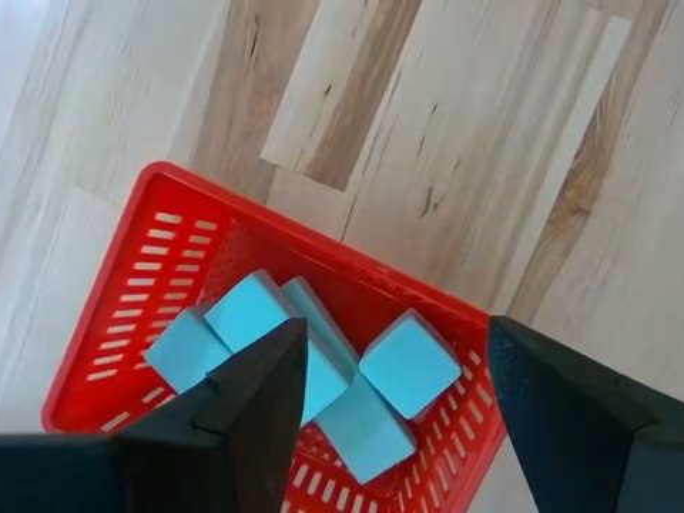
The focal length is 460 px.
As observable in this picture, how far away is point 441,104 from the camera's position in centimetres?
20.4

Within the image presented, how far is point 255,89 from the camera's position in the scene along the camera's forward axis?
0.219 metres

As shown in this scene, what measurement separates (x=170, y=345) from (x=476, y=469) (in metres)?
0.128

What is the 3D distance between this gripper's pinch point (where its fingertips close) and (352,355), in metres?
0.091

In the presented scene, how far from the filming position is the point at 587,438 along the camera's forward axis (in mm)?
67

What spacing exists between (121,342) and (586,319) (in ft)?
0.646

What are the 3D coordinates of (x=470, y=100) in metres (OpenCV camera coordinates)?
(0.057, -0.069, 0.202)

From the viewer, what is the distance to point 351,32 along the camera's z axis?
0.211 meters

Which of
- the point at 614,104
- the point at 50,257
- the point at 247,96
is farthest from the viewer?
the point at 50,257

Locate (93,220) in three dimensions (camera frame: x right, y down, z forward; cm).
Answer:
(-12.4, -1.8, 23.6)

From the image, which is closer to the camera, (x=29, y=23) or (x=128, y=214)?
(x=128, y=214)

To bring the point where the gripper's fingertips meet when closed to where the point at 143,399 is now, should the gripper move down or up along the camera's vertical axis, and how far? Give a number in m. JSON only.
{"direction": "down", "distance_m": 0.043}

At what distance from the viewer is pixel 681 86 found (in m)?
0.186

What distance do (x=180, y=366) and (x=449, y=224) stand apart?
0.130 meters

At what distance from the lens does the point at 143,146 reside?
0.754 ft

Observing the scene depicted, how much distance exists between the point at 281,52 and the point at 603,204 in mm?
160

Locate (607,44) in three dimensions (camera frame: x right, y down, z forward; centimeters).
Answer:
(11.3, -9.0, 19.1)

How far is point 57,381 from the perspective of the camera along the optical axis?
0.173 m

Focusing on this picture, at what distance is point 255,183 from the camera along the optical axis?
0.220m

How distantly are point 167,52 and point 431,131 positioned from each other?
0.133 metres

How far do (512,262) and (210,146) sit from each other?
5.93 inches

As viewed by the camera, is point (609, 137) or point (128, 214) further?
point (609, 137)

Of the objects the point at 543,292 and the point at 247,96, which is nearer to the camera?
the point at 543,292

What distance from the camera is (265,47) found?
21.8 centimetres

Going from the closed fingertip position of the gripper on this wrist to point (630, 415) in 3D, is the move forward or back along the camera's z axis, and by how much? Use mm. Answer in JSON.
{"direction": "back", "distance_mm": 49}

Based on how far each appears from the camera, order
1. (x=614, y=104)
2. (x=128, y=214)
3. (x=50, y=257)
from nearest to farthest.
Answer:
(x=128, y=214), (x=614, y=104), (x=50, y=257)

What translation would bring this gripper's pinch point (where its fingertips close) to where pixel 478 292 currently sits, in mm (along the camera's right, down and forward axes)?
(46, -4, 94)
